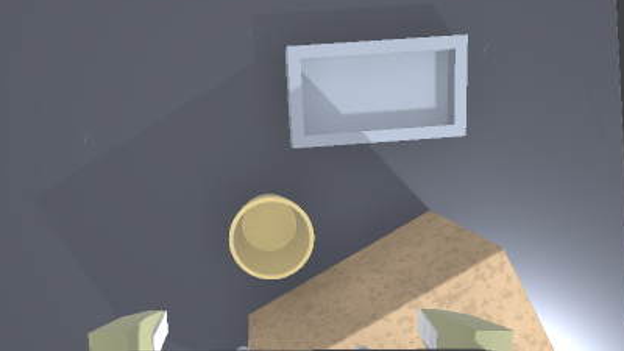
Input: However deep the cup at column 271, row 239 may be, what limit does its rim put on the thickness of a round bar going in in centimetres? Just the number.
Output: 5
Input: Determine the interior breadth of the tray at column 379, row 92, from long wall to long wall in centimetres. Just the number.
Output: 5
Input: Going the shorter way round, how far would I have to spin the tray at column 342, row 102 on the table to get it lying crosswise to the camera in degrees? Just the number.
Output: 3
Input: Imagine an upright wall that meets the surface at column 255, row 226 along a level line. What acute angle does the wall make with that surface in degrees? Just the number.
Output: 90
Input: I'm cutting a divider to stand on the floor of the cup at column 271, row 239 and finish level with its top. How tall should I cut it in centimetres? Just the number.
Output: 4
